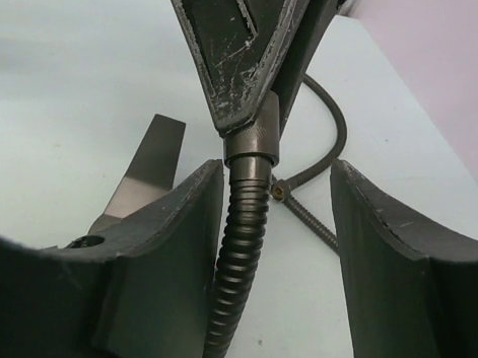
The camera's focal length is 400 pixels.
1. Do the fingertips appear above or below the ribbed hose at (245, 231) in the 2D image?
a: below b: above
b
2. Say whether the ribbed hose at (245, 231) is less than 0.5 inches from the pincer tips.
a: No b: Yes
a
